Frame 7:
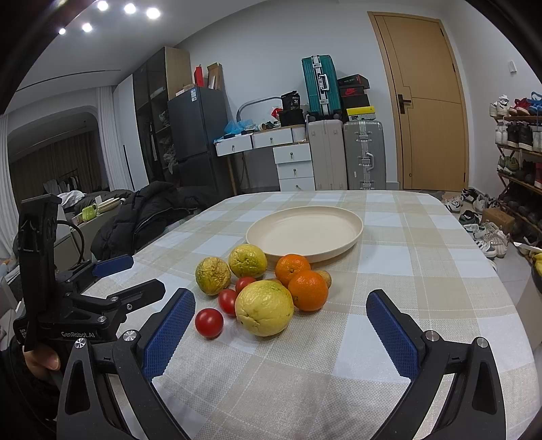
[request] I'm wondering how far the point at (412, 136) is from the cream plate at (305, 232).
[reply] 2.87 metres
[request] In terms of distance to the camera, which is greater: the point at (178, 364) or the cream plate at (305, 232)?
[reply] The cream plate at (305, 232)
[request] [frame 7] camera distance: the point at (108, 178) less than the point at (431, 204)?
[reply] No
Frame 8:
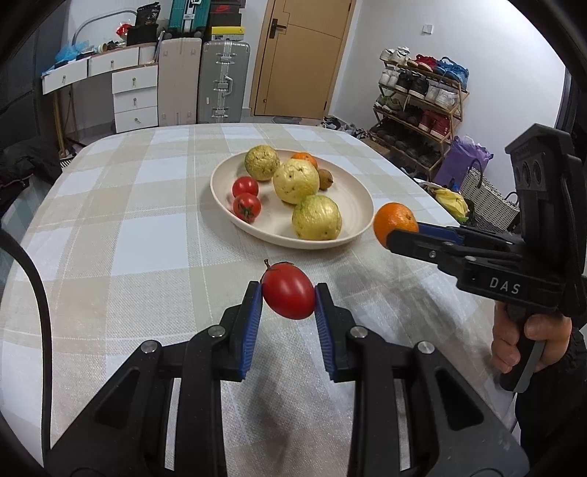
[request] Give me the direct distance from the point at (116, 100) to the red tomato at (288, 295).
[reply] 2.24 metres
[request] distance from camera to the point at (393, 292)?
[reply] 0.24 metres
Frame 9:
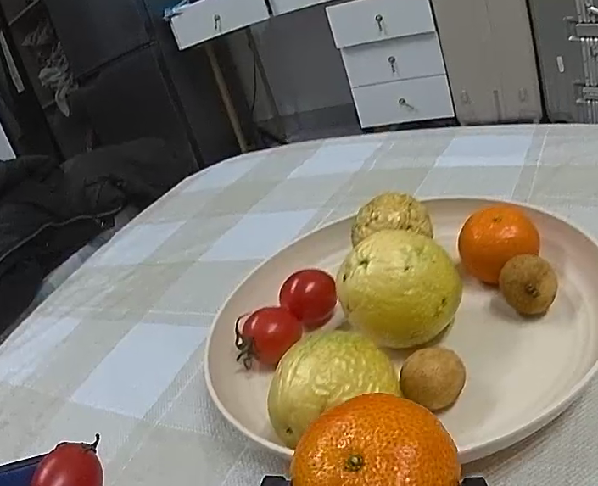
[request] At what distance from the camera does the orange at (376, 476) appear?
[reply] 0.11 metres
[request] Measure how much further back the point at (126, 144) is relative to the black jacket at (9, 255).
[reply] 0.38 metres
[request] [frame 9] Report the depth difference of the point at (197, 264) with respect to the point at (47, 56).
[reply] -2.33 metres
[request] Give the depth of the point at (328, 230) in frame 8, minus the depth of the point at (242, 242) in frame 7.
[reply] -0.17 metres
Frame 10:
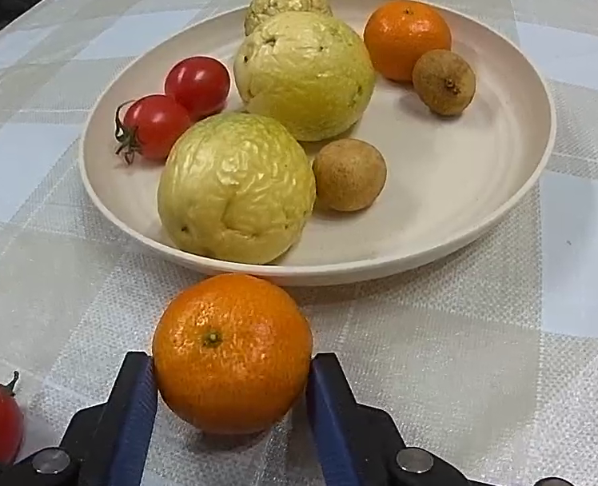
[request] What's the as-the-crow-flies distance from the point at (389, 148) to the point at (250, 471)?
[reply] 0.14 metres
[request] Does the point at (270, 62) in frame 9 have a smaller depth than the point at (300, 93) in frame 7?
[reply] No
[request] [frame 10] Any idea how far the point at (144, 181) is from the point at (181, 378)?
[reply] 0.12 metres
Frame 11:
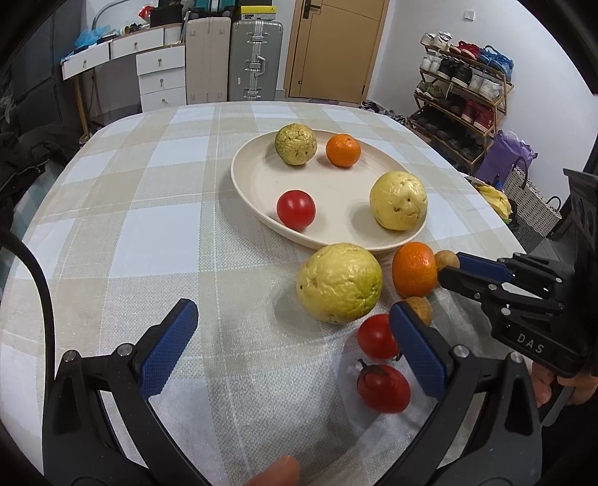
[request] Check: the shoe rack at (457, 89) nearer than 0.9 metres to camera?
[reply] No
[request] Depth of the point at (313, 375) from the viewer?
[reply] 0.14 metres
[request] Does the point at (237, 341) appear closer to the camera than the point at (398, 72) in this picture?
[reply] Yes
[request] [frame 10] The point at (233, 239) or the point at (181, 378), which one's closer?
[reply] The point at (181, 378)
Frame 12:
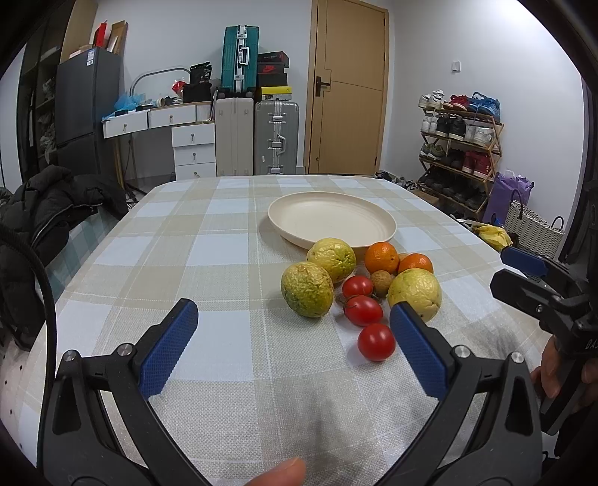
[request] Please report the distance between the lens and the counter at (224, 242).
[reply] 0.36 metres
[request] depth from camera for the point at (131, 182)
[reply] 2.33 metres
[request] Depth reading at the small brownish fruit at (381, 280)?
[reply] 0.26 metres
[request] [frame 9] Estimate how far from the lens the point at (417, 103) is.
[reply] 2.18 metres
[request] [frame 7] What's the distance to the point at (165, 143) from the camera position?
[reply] 2.63 metres
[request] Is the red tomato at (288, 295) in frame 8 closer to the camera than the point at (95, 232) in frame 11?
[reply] Yes
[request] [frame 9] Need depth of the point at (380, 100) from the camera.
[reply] 2.24 metres
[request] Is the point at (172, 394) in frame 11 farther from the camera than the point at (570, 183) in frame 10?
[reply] No
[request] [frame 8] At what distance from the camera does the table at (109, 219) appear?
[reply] 0.23 metres
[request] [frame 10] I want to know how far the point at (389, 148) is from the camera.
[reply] 0.21 metres
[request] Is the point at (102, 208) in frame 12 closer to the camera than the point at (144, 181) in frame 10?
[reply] No
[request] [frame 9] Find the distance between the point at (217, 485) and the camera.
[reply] 0.21 metres
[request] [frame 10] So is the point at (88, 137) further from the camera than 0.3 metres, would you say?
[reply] No
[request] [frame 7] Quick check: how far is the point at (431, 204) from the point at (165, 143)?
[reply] 3.35 metres
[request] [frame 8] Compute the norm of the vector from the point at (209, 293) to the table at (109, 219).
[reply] 0.18 metres
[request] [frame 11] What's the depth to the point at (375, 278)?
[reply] 0.14 metres
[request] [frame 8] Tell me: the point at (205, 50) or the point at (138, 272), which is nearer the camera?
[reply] The point at (138, 272)
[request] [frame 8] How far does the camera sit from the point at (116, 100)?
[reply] 1.29 metres
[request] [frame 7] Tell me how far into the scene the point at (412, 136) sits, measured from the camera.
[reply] 2.21 metres
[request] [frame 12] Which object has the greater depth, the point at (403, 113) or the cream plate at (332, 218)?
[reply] The point at (403, 113)
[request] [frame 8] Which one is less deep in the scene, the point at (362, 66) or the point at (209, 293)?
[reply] The point at (209, 293)
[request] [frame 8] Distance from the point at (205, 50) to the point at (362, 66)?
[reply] 2.08 metres
